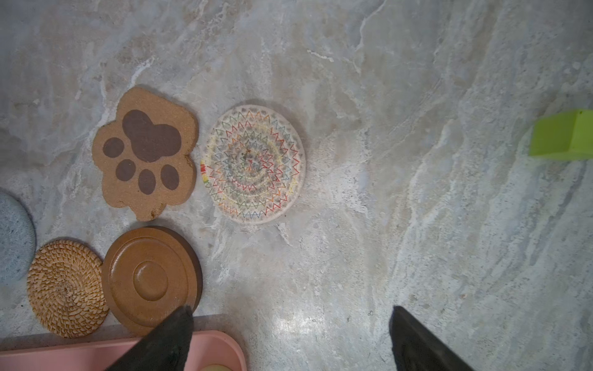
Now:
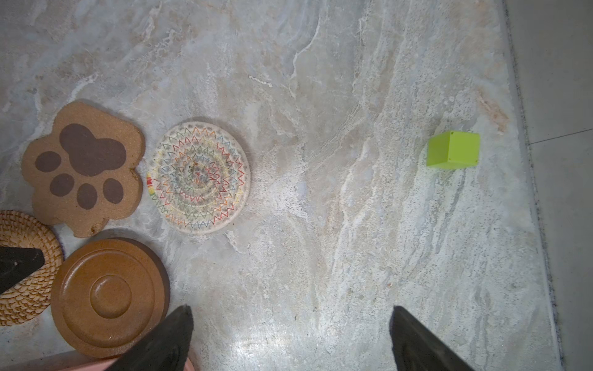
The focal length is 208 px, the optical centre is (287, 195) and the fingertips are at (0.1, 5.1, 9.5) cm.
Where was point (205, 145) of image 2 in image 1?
[259, 130]
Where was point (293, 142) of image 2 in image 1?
[355, 126]
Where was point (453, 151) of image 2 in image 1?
[579, 138]
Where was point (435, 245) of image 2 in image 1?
[529, 255]
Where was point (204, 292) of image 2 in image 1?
[254, 282]
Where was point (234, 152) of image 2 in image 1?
[289, 138]
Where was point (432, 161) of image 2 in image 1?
[540, 150]
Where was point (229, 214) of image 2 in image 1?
[282, 205]
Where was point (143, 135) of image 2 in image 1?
[197, 121]
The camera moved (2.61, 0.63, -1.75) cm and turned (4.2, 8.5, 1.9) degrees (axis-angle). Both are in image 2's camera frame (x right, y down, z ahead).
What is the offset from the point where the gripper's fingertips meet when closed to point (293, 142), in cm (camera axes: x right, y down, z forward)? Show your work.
In image 1: (355, 126)
Lens distortion: small
With the camera's turn undone = (355, 126) rotated by (-4.2, -8.5, -1.9) degrees = (319, 143)
Shift in x = 319 − 293 = 26 px
Pixels from centre = 319 − 287 = 32 px
Depth = (focal length × move right − pixels from centre × move ahead) ÷ shift = (208 × 2.61 − 32 × (-1.75)) ÷ 26 = (542.88 − (-56)) ÷ 26 = 598.88 ÷ 26 = 23.0 cm
Right of the camera ≈ 0.7 cm
Down from the camera ≈ -5.5 cm
From the fingertips = (right, down, depth) − fingertips = (0.7, -5.5, 23.0) − (0.1, 5.1, 9.5) = (0.6, -10.6, 13.5) cm
Would closing now pinch that exact spot? no
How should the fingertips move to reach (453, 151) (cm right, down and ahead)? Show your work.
In image 1: (579, 138)
Lens distortion: small
With the camera's turn undone = (579, 138) rotated by (-4.2, -8.5, -1.9) degrees = (498, 155)
Shift in x = 498 − 453 = 45 px
Pixels from centre = 498 − 287 = 211 px
Depth = (focal length × move right − pixels from centre × move ahead) ÷ shift = (208 × 2.61 − 211 × (-1.75)) ÷ 45 = (542.88 − (-369.25)) ÷ 45 = 912.13 ÷ 45 = 20.3 cm
Right of the camera ≈ 16.2 cm
Down from the camera ≈ -4.1 cm
From the fingertips = (right, down, depth) − fingertips = (16.2, -4.1, 20.3) − (0.1, 5.1, 9.5) = (16.1, -9.2, 10.8) cm
Would closing now pinch that exact spot? no
